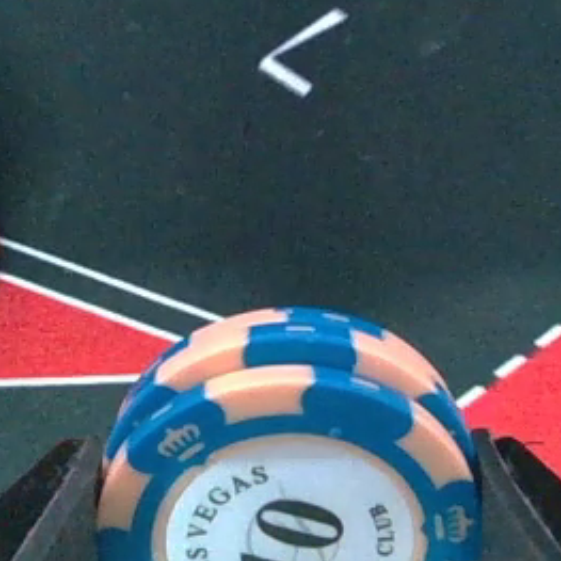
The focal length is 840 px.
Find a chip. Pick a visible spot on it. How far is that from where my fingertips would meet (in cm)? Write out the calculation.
Where the fingertips would meet: pixel (286, 486), depth: about 9.5 cm
Chip: pixel (289, 515), depth: about 8.3 cm
Ahead = object depth - fingertip depth = 8.3 - 9.5 = -1.2 cm
Right of the fingertips: about 0.0 cm
Down from the fingertips: about -0.1 cm
Distance = sqrt(ahead^2 + right^2 + down^2) = sqrt((-1.2)^2 + 0.0^2 + (-0.1)^2) = 1.2 cm
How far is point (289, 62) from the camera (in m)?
0.12
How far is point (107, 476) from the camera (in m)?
0.08
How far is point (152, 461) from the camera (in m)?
0.08
